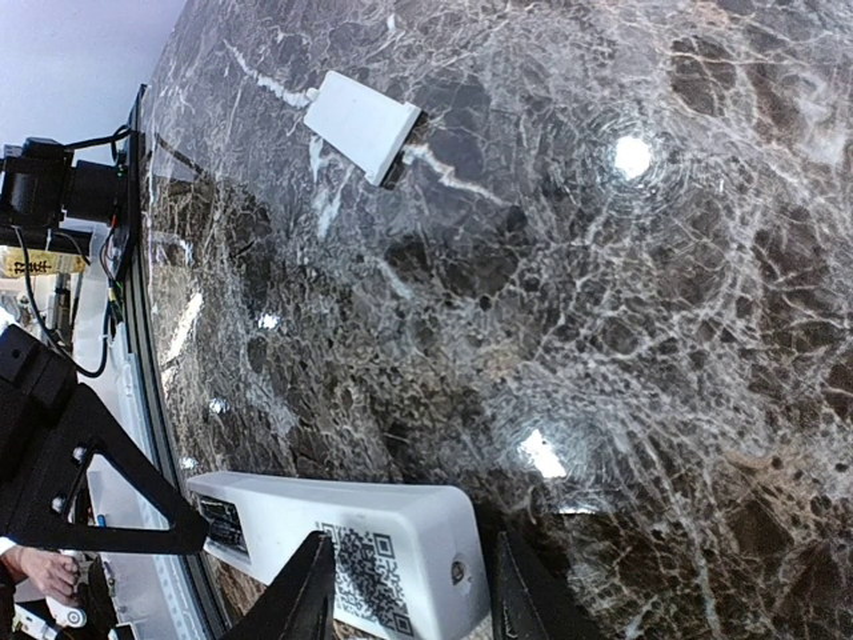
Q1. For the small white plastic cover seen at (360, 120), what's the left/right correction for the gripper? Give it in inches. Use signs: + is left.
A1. 0.7

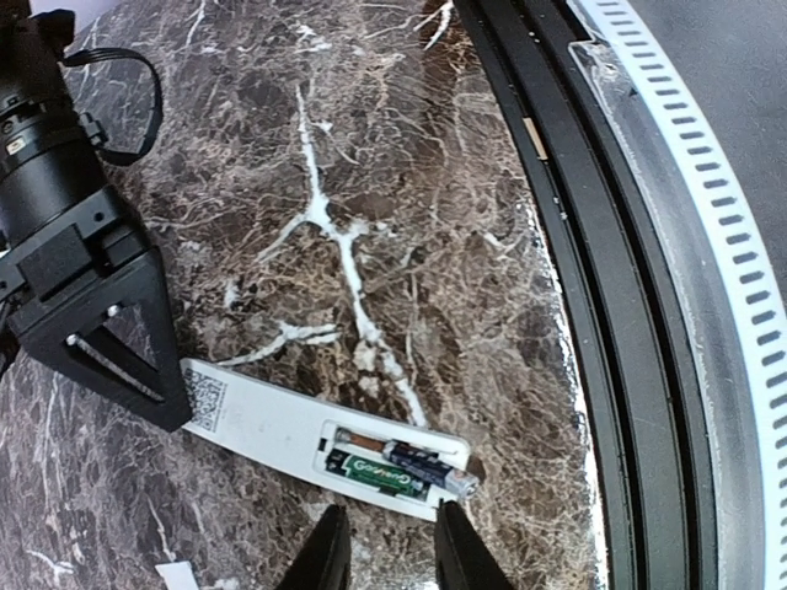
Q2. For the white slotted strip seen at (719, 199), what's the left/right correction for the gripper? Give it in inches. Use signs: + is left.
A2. -7.0

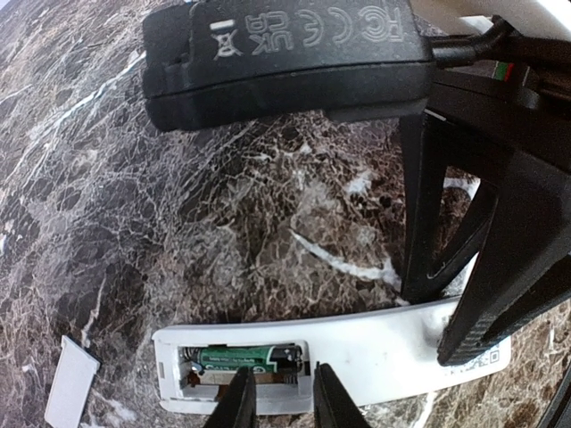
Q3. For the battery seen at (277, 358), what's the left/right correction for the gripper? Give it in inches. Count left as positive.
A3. 0.1

